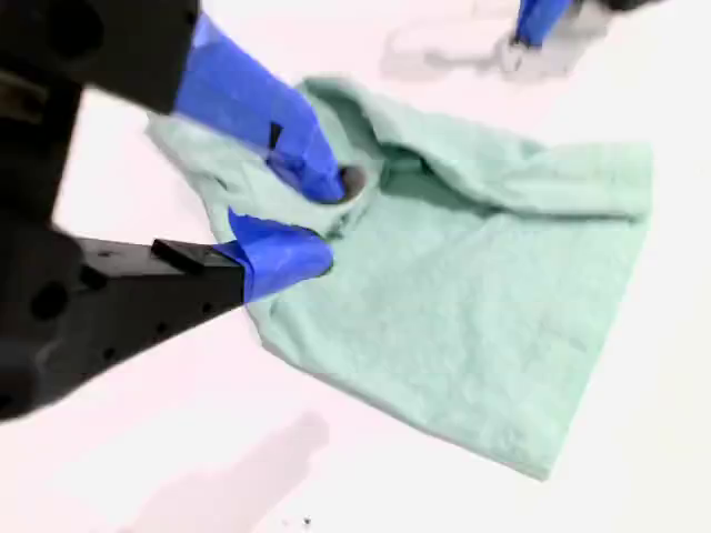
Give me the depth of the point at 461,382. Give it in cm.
approx. 18.1 cm
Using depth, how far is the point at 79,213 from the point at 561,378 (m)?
approx. 0.259 m
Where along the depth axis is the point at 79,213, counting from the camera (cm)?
approx. 26.7 cm
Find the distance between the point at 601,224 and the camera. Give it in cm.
approx. 21.7 cm
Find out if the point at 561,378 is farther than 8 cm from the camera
yes
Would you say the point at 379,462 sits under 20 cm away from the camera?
yes
